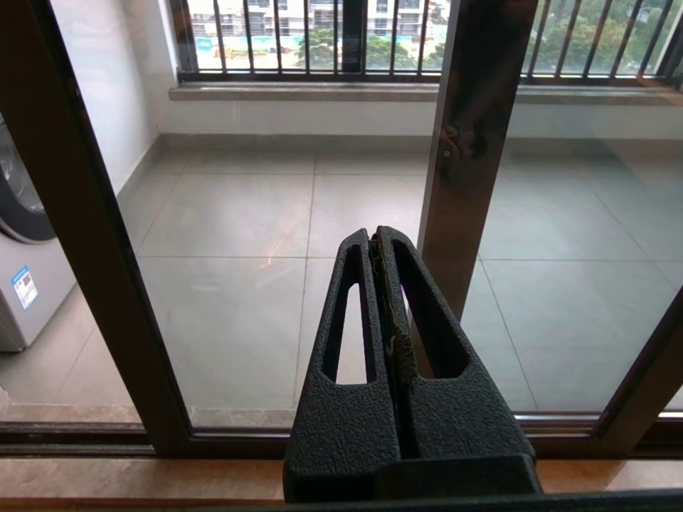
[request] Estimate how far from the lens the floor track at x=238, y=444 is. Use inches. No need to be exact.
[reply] Approximately 38 in.
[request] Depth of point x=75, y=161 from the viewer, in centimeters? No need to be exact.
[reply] Looks like 53 cm.
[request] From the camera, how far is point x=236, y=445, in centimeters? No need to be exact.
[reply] Its depth is about 98 cm.
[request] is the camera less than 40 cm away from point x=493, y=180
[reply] No.
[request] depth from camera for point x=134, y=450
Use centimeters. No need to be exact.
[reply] About 102 cm from the camera.
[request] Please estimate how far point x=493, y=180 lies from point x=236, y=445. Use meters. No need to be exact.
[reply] Roughly 0.78 m.
